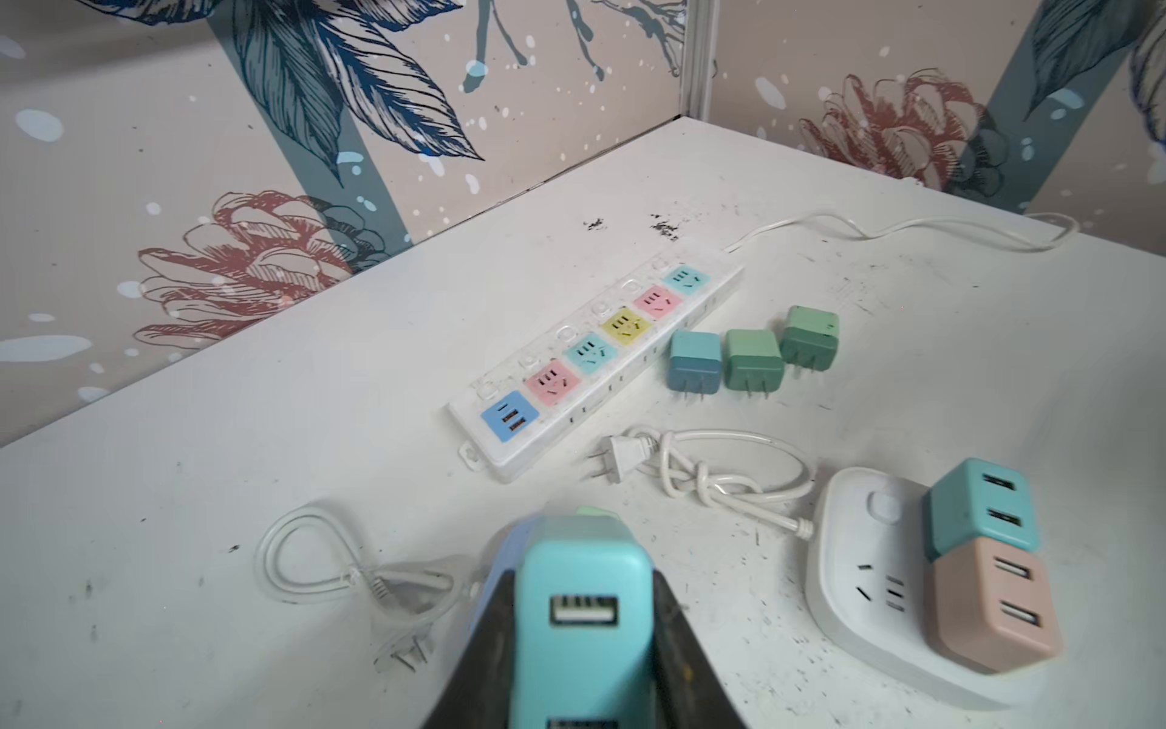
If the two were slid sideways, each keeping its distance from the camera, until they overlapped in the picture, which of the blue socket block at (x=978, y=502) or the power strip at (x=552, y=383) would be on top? the blue socket block
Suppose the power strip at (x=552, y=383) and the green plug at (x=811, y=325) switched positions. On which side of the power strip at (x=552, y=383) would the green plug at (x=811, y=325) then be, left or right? left
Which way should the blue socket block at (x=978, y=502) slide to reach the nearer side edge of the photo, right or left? right
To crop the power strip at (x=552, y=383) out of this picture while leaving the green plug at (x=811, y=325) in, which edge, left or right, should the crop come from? left
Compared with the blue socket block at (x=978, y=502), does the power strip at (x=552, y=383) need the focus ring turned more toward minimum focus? no
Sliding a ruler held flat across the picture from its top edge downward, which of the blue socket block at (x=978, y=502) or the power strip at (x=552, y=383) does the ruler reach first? the power strip
